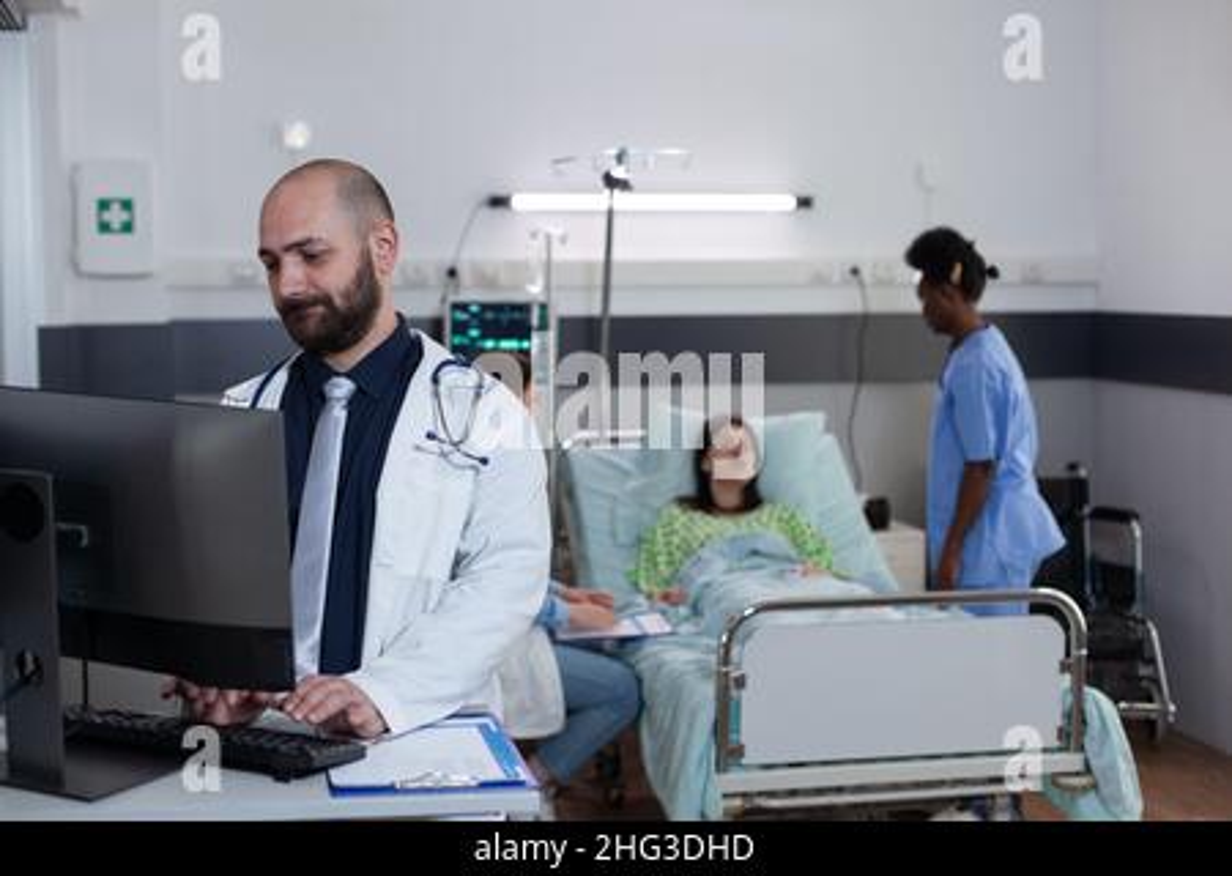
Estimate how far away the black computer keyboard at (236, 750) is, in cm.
210.2
